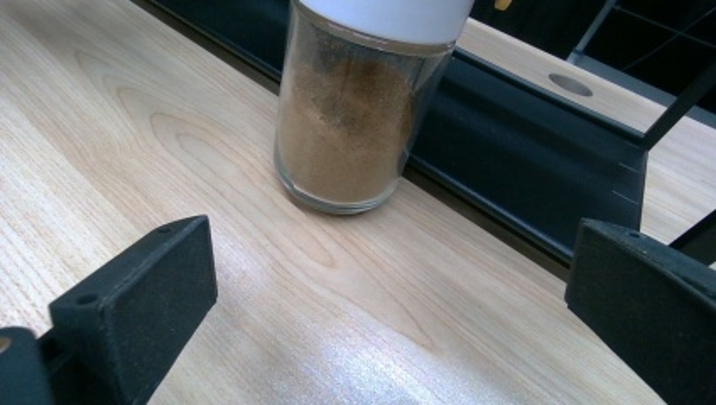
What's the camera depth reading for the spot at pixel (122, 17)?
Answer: Around 19.2 centimetres.
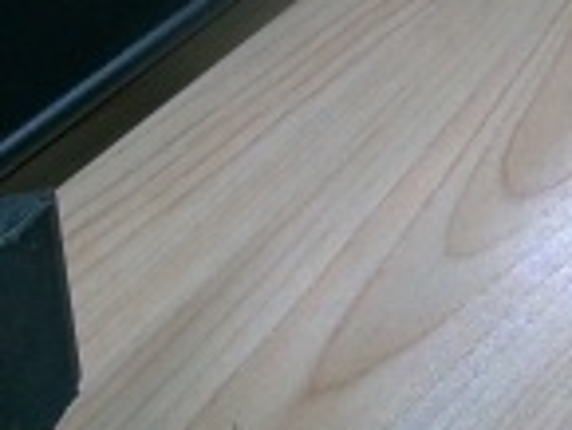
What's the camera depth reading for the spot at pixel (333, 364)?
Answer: Around 14.1 centimetres.
